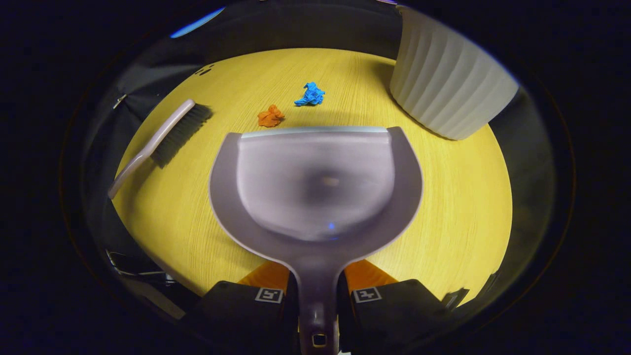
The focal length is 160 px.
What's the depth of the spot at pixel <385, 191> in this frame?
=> 0.153 meters
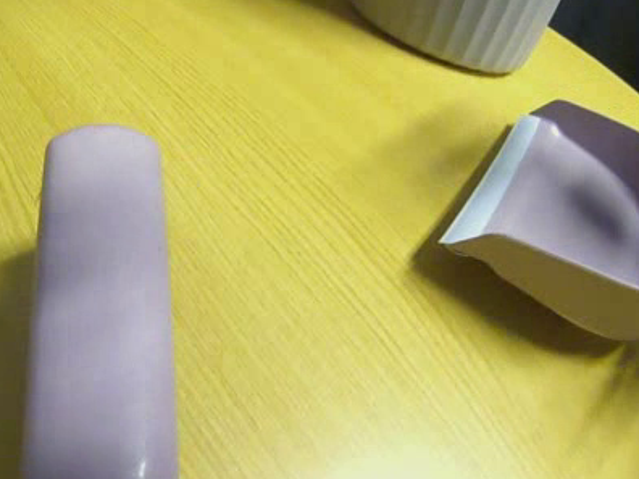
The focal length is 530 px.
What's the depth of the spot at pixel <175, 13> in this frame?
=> 0.379 meters
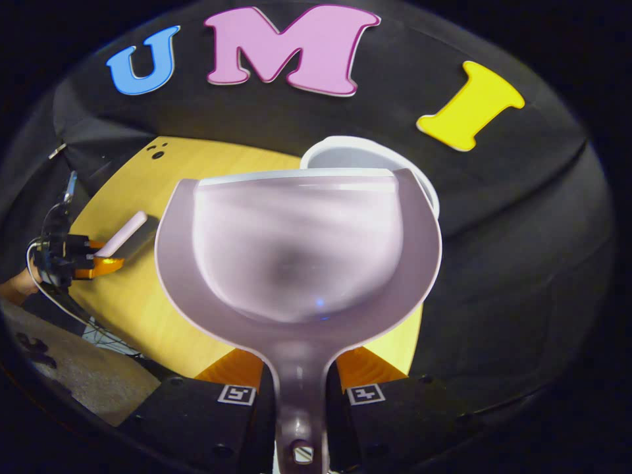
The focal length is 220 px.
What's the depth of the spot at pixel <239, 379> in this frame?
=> 0.074 meters
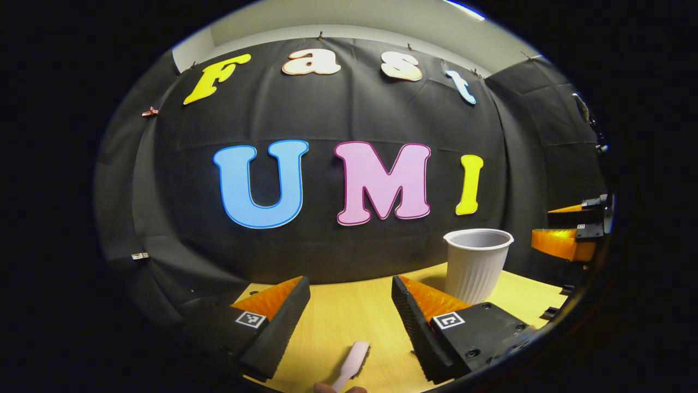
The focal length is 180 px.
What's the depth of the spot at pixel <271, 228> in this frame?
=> 0.522 meters
